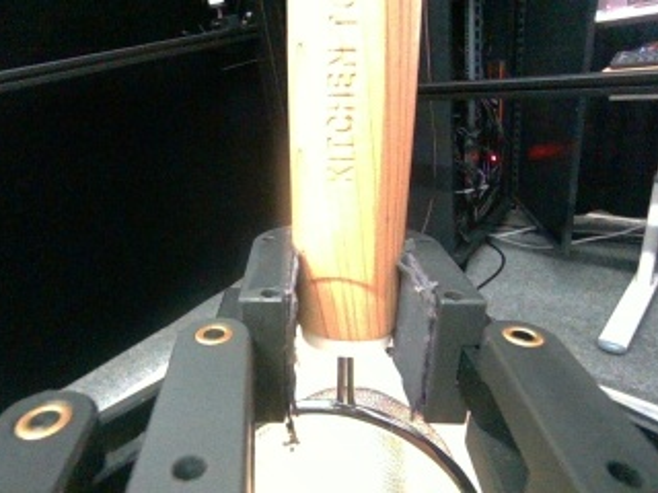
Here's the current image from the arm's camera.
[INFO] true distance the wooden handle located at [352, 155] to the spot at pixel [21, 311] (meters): 1.268
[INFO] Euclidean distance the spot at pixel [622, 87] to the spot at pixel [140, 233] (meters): 1.219
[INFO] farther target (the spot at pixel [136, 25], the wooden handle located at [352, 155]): spot at pixel [136, 25]
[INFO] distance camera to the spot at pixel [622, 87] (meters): 0.897
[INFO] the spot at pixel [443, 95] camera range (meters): 1.105
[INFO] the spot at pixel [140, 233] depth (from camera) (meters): 1.292
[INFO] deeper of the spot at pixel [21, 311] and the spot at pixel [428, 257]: spot at pixel [21, 311]
